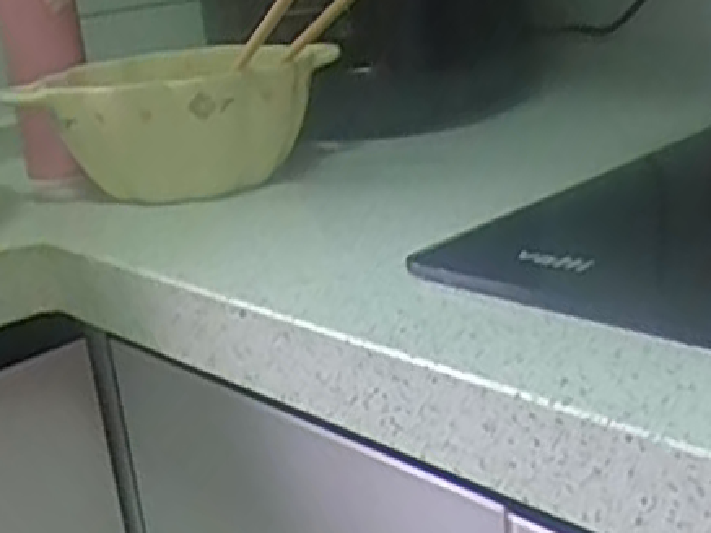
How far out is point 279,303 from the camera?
1.566ft

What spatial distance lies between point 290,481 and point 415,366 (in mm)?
210

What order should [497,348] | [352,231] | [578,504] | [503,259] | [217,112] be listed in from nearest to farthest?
[578,504] < [497,348] < [503,259] < [352,231] < [217,112]

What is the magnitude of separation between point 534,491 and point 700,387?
73mm

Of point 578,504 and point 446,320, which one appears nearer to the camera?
point 578,504

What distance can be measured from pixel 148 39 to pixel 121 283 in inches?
15.28

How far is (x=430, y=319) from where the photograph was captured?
44.1cm

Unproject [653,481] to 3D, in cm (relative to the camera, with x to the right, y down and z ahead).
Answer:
(10.0, 7.3, 33.2)

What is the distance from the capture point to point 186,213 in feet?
2.11

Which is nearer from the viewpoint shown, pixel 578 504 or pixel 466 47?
pixel 578 504

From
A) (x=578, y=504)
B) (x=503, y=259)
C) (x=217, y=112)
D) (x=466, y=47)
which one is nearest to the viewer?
(x=578, y=504)

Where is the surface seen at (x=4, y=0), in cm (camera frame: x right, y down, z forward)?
(-25.7, -19.5, 73.4)

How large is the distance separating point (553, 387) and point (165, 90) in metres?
0.35

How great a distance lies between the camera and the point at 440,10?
82.5 cm

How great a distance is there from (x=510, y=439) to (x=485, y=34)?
0.57 meters

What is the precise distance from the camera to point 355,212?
603 mm

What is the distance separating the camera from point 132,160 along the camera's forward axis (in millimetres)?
655

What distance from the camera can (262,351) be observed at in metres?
0.48

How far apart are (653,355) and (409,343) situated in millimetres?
99

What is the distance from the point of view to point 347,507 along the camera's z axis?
1.820 feet

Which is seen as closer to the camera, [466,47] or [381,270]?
[381,270]

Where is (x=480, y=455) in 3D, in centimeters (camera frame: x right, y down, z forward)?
(4.9, 7.5, 39.0)

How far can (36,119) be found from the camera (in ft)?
2.44
